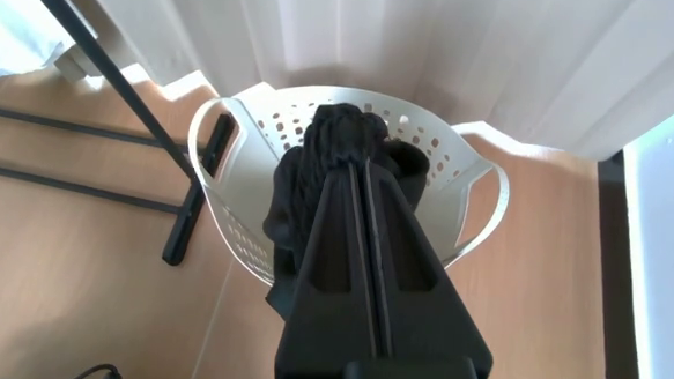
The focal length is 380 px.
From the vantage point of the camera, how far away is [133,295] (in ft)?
2.716

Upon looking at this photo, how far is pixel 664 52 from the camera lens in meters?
0.635

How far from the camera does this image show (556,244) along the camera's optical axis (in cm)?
88.5

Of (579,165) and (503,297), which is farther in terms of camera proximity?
(579,165)

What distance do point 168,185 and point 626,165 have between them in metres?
1.088

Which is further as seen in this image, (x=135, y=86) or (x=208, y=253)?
(x=135, y=86)

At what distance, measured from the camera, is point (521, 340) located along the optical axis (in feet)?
2.599

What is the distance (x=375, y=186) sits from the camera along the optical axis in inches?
4.00

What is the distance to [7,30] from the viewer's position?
631 millimetres

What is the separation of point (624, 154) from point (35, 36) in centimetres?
125.1

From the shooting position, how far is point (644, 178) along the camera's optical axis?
2.638ft

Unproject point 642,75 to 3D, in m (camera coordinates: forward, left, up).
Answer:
(0.686, -0.551, 0.206)

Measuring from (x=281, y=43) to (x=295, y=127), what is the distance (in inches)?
7.87

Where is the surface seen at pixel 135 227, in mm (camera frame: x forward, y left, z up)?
(893, 479, -90)

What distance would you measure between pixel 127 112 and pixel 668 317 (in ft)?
4.230

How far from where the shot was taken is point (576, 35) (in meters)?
0.641

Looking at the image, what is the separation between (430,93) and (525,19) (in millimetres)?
258

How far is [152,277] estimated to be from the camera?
84.4 centimetres

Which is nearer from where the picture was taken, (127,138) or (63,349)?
(63,349)

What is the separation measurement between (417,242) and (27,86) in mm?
1370

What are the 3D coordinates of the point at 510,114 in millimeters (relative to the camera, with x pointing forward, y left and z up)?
(871, -398, 171)
